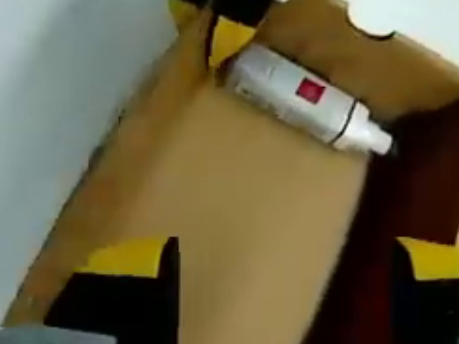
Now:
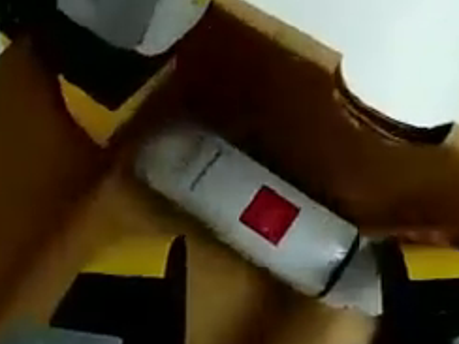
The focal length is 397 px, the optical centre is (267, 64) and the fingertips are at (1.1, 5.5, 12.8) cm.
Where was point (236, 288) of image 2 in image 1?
[281, 143]
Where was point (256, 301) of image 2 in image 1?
[293, 150]
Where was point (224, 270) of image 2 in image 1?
[272, 133]
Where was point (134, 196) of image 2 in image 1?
[222, 99]
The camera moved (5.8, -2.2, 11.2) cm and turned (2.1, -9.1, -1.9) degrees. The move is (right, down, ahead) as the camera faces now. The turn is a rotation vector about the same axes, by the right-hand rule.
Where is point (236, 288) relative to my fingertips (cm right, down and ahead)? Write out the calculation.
In image 1: (281, 143)
Lens distortion: too large to triangulate
Depth ≈ 13.5 cm
Right of the camera ≈ -1.2 cm
Down from the camera ≈ 8.6 cm
From the fingertips = (right, down, depth) - fingertips = (-1.2, 8.6, 13.5) - (1.1, 5.5, 12.8) = (-2.3, 3.1, 0.7) cm
Between the fingers? no
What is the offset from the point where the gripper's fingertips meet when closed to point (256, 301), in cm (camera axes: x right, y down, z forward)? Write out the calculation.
In image 1: (293, 150)
Lens distortion: too large to triangulate
Depth ≈ 13.3 cm
Right of the camera ≈ -0.4 cm
Down from the camera ≈ 9.1 cm
From the fingertips = (right, down, depth) - fingertips = (-0.4, 9.1, 13.3) - (1.1, 5.5, 12.8) = (-1.5, 3.6, 0.5) cm
Between the fingers? no
